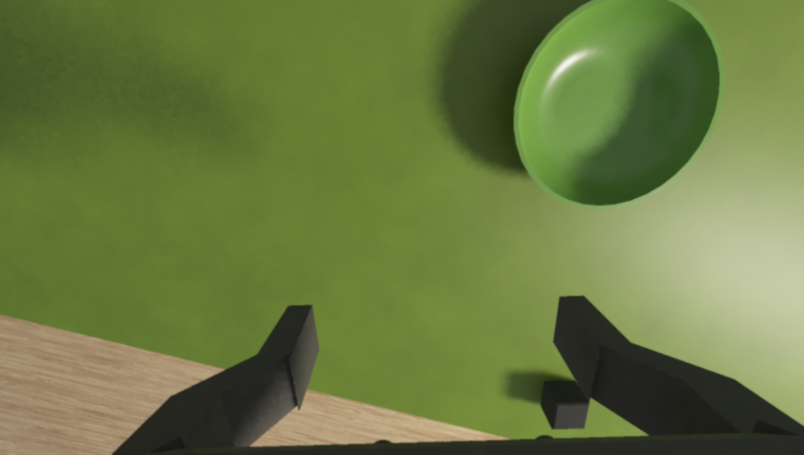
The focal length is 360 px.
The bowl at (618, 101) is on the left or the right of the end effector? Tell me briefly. Should be right.
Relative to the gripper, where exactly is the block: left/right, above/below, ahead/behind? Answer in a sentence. The fingertips need to go 121 mm to the right, 153 mm down and 96 mm forward.
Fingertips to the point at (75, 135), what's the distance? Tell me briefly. About 282 mm.
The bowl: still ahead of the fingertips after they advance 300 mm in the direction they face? No
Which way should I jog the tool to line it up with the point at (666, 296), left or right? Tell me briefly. Should be right.
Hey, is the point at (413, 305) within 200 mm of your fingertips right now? Yes
